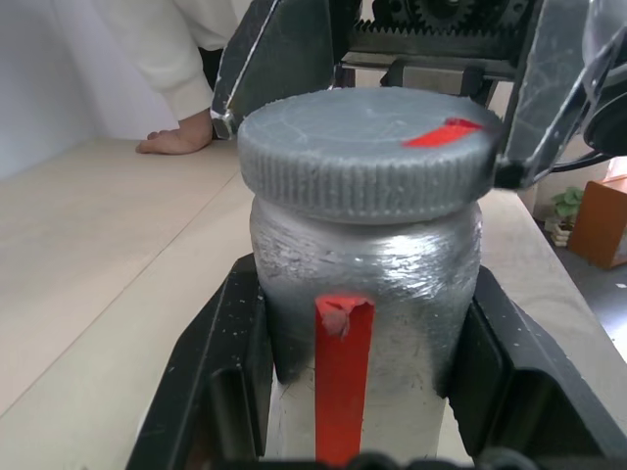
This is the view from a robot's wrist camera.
Distance of the silvery jar at (361, 264) from camera < 2 centimetres? Answer: no
What's the camera's distance to the surface at (171, 64)? In cm, please. Answer: 60.2 centimetres
which one is more distant the surface at (140, 146) or the surface at (292, 113) Answer: the surface at (140, 146)
Work out which of the surface at (520, 243) and the surface at (239, 386) is closer to the camera. Answer: the surface at (239, 386)
